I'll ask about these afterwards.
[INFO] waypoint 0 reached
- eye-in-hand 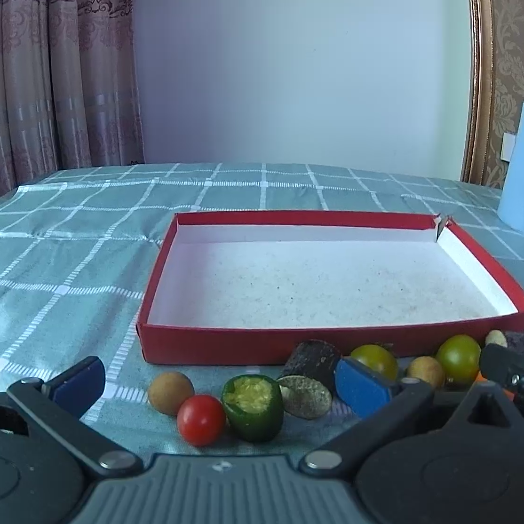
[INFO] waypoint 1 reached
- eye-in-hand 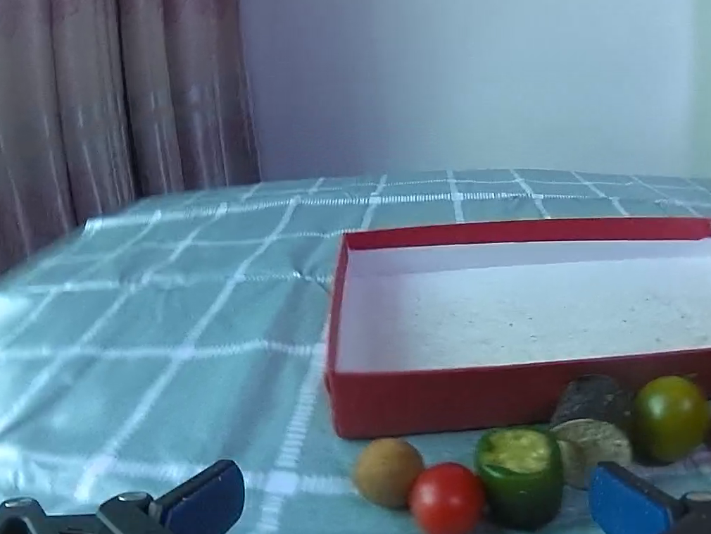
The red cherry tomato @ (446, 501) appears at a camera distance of 167 mm.
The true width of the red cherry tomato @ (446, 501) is 26 mm.
